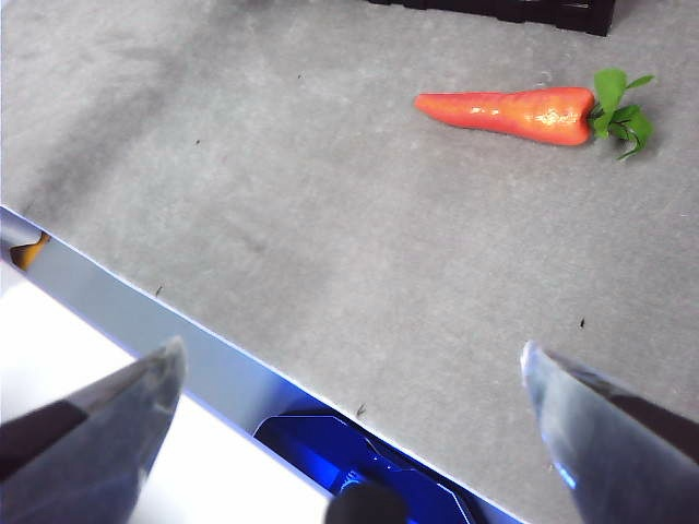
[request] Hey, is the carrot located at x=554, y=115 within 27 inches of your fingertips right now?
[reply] yes
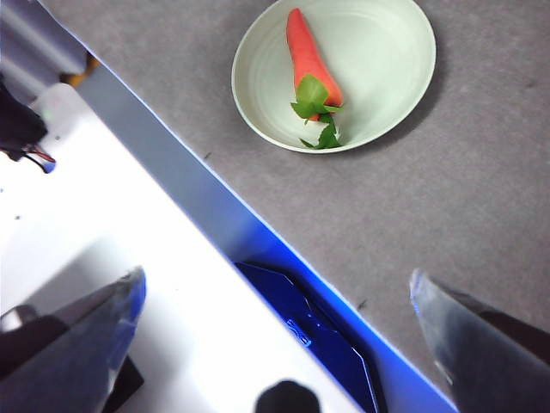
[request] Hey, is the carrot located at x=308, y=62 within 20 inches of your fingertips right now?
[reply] yes
